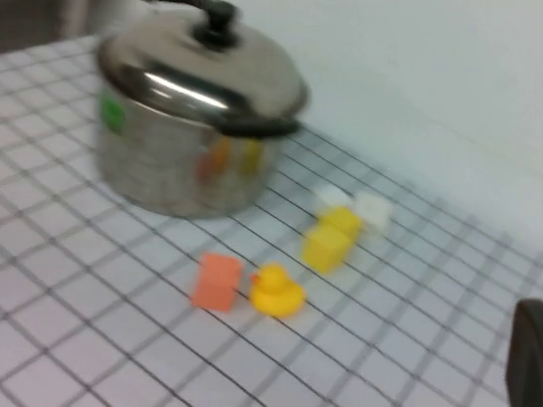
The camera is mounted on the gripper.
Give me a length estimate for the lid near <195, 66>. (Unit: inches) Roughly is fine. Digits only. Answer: 8
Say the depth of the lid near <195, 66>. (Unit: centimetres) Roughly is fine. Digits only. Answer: 57
